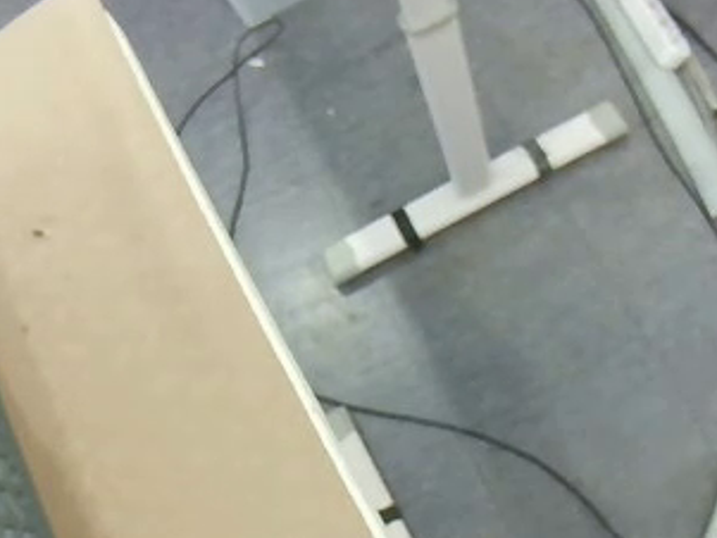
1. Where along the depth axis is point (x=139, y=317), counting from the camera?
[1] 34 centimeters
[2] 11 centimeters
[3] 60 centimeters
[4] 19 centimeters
1
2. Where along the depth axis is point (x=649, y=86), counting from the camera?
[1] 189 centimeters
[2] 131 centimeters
2
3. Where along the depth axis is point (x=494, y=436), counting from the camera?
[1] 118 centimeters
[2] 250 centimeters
1
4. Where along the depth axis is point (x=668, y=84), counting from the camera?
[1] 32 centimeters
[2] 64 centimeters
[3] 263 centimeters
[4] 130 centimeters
4
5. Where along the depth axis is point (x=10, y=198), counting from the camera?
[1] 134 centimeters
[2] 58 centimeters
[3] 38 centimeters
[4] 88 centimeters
3
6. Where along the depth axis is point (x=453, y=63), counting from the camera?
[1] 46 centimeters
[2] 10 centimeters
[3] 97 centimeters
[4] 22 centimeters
3
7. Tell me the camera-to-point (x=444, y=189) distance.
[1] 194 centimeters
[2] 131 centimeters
2
